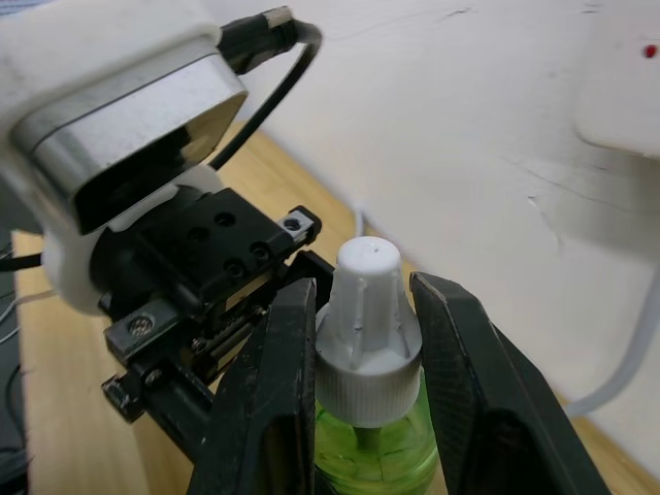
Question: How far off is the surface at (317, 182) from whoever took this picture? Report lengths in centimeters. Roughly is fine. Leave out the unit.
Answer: 45

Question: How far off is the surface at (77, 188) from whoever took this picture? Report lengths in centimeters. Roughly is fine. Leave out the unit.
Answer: 7

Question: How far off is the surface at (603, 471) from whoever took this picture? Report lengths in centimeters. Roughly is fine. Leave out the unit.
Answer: 22

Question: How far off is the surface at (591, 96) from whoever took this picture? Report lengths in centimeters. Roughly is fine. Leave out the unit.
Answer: 16

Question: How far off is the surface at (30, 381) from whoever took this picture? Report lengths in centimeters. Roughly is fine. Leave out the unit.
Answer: 27

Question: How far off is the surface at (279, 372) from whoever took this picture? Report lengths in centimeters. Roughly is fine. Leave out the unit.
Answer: 6

